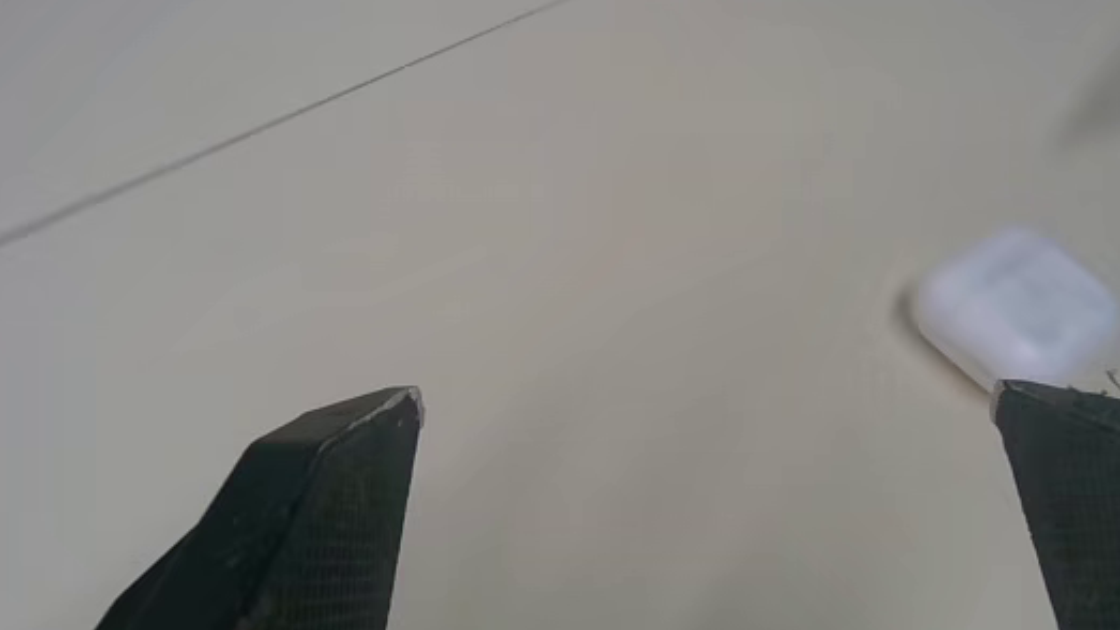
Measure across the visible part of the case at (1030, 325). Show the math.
Physical span ~ 4.6 cm
Opposite edges: (953, 259), (1085, 372)
Span in pixels = sqrt((1085 - 953)**2 + (372 - 259)**2) = 174 px
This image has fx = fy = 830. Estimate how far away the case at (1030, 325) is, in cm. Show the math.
Depth = focal length * physical span / span in pixels = 830 * 4.6 / 174 = 21.9 cm
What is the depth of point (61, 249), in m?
0.195
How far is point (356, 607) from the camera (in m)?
0.076
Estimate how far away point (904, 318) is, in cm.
22.2
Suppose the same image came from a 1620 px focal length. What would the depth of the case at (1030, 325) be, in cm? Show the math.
Depth = focal length * physical span / span in pixels = 1620 * 4.6 / 174 = 42.8 cm
